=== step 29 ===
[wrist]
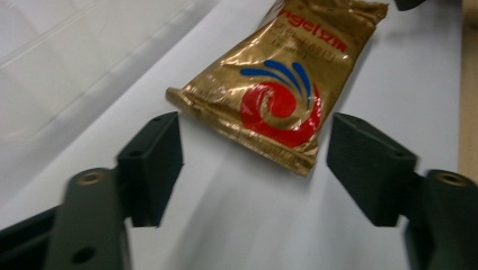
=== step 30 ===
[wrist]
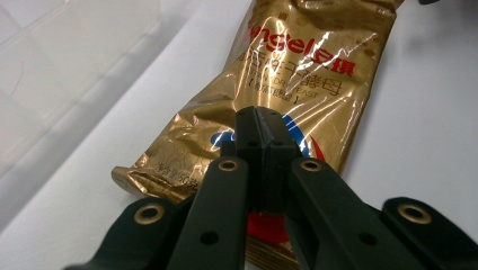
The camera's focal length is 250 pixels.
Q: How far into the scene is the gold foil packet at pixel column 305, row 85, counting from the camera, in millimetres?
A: 124 mm from the camera.
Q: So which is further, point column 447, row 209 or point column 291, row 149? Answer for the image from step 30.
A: That would be point column 447, row 209.
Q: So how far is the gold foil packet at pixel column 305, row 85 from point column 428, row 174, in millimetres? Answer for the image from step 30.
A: I'd say 78 mm.
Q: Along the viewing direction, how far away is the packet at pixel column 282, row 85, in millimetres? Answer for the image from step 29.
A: 152 mm from the camera.
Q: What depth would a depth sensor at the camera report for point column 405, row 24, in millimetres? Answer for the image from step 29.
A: It's about 248 mm away.
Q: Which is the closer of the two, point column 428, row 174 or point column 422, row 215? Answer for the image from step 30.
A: It looks like point column 422, row 215 is nearer.
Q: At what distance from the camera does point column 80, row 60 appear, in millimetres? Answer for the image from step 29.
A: About 155 mm from the camera.
